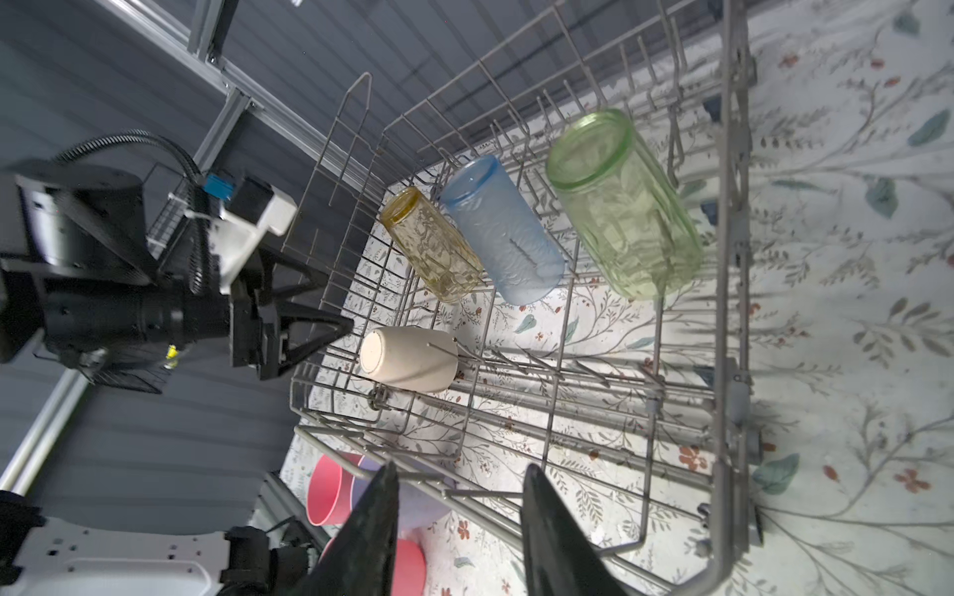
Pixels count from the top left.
Question: If the photo were rotated 360 degrees, which side would the pink cup at (319, 510) end up on, left or right?
Answer: Left

Question: After applying np.flipud to the image, which would appear lower, the beige cup at (402, 363) or the pink cup at (319, 510)?
Answer: The beige cup

Question: If a laser pointer held at the blue cup at (498, 224) put its dot on the pink cup at (319, 510), in which direction across the image was it shining, right or left?
Answer: Left

